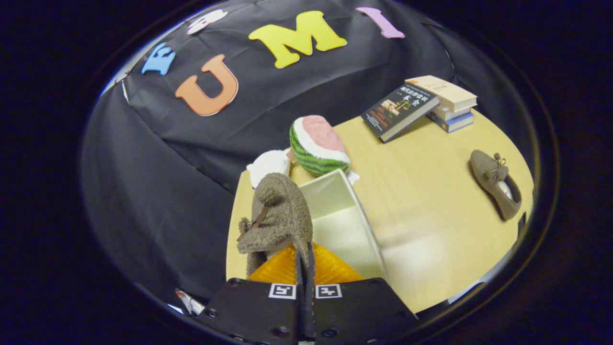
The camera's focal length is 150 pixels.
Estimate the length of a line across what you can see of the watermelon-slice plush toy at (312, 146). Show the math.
Actual size ~ 14.2 cm
Endpoints: (292, 152), (340, 140)
Apparent size = sqrt((340 - 292)**2 + (152 - 140)**2) = 49 px
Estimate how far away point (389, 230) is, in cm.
28.5
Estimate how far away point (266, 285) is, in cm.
6.0
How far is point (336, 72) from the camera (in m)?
0.52
